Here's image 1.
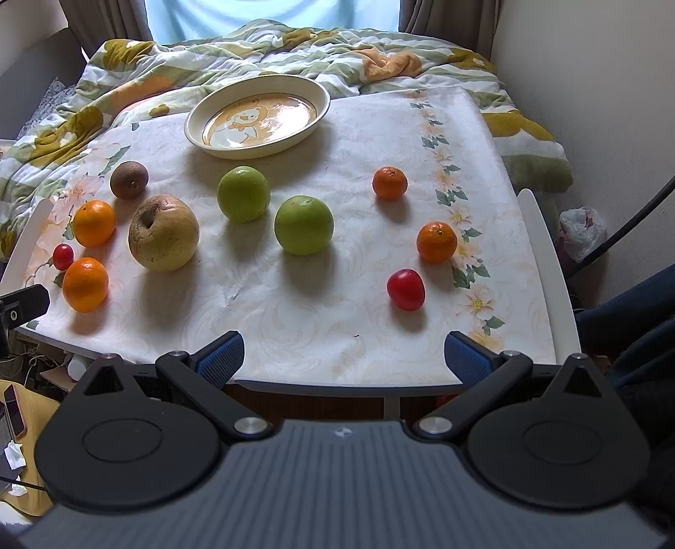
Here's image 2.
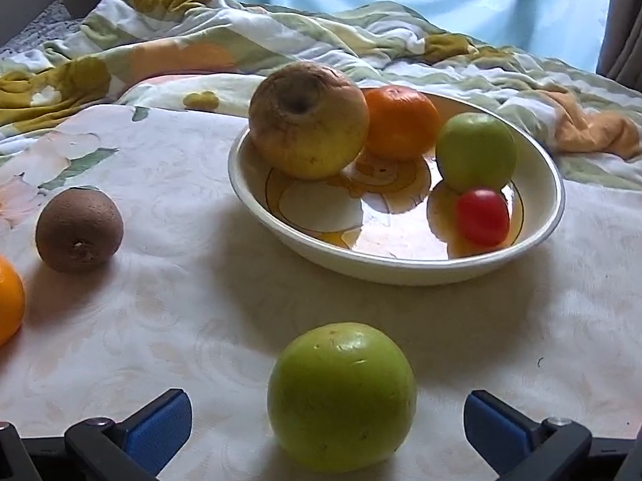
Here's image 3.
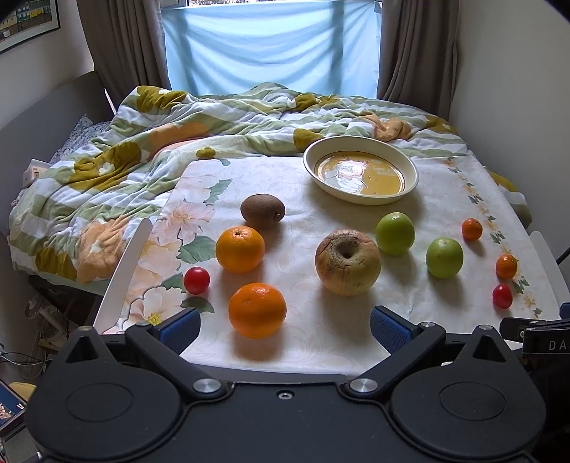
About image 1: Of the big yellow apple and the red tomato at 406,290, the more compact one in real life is the red tomato.
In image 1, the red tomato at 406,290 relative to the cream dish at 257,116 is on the right.
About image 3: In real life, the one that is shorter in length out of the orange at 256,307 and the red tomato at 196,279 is the red tomato.
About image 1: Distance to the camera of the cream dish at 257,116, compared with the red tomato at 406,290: farther.
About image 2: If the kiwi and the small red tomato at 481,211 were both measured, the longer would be the kiwi.
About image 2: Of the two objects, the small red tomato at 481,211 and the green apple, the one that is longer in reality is the green apple.
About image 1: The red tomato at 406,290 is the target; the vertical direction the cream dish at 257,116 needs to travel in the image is down.
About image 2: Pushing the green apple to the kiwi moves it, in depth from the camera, farther
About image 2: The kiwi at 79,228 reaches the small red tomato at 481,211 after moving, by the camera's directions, 209 mm right, 9 mm up and 16 mm forward.
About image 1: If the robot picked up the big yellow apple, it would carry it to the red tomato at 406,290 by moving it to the right in the frame.
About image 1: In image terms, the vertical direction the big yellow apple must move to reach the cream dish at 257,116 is up.
